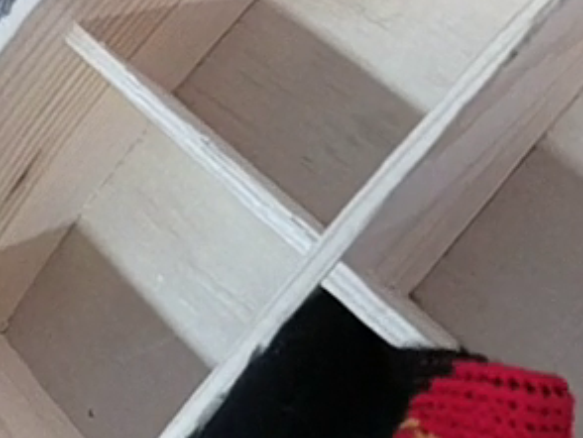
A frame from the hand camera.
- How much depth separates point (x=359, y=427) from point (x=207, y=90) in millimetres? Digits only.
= 78
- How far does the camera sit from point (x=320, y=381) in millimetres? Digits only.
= 84
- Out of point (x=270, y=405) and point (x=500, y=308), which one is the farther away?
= point (x=500, y=308)
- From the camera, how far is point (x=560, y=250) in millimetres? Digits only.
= 126
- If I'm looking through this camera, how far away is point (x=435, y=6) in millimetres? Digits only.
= 145
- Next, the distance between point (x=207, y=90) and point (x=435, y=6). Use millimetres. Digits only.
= 56
